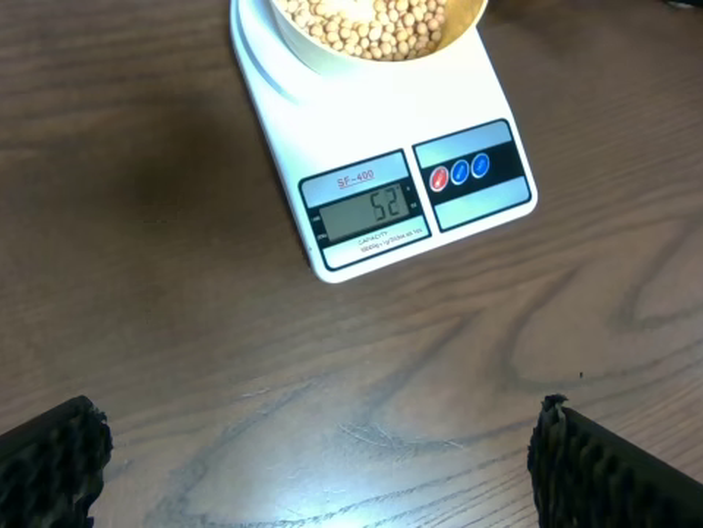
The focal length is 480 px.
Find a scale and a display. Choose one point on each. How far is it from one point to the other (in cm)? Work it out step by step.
Scale: pixel (396, 141), depth ≈ 28.2 cm
Display: pixel (369, 210), depth ≈ 27.8 cm
Gap in the image plane ≈ 4.4 cm
Depth gap = 28.2 - 27.8 = 0.4 cm
Distance = √(gap in the image plane² + depth gap²) = √(4.4² + 0.4²) = 4.4 cm
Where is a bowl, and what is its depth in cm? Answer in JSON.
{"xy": [330, 63], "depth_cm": 23.6}
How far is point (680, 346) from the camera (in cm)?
31.6
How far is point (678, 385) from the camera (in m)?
0.312
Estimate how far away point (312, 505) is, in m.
0.264
